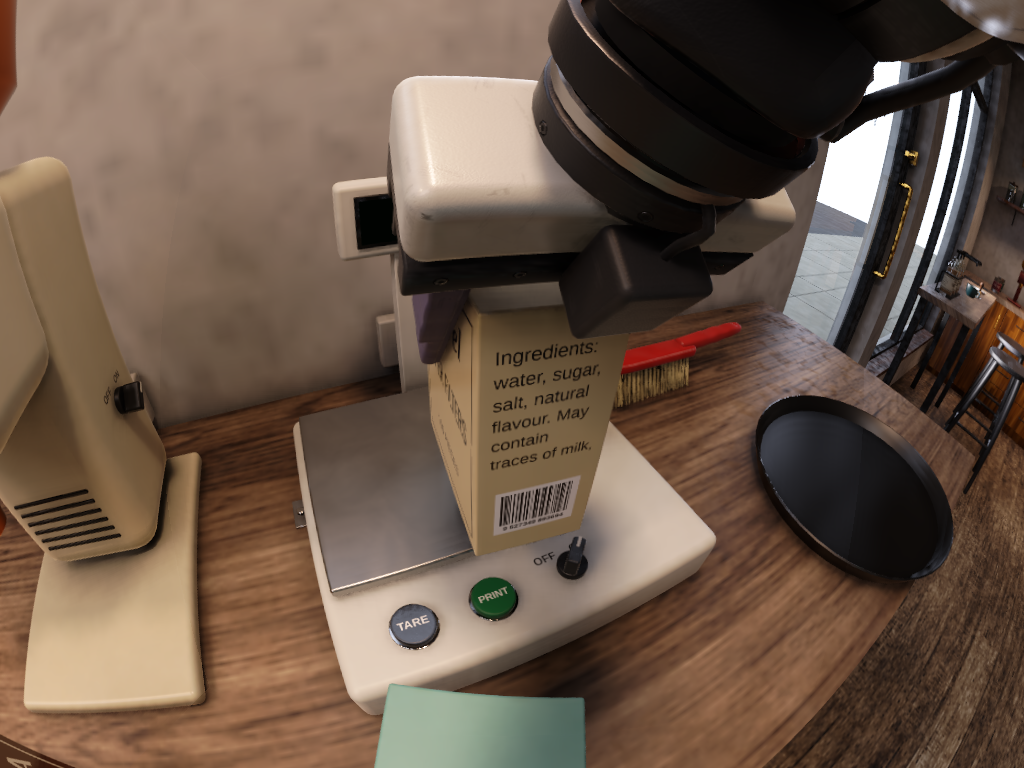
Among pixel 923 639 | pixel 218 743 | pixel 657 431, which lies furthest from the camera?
pixel 923 639

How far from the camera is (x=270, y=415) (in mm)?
524

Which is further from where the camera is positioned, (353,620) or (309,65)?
(309,65)

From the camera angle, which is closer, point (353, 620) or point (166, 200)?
point (353, 620)

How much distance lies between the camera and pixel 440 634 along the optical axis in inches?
10.60

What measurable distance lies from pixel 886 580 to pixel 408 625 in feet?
1.57

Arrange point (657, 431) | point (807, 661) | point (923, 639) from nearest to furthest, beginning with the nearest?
point (807, 661), point (657, 431), point (923, 639)

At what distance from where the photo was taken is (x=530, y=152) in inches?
3.79

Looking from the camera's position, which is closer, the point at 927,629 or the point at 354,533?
the point at 354,533

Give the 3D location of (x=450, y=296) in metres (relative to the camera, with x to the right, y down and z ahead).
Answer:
(-0.023, -0.033, 0.164)

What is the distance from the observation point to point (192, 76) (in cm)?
29.4

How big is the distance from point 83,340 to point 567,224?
38.9cm

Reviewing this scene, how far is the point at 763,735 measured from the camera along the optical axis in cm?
24.1

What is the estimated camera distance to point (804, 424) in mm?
562

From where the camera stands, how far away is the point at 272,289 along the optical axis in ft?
1.55

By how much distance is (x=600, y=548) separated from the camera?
335 mm

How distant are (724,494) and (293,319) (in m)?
0.55

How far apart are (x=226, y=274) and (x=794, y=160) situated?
0.54 m

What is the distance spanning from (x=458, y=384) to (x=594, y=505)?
210 millimetres

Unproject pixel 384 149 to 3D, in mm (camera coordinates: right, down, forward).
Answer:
(-143, -263, 442)

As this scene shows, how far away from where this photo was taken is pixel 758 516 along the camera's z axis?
434 mm

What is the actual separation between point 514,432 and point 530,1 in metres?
0.52

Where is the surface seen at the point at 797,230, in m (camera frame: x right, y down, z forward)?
(0.674, -0.363, 0.866)
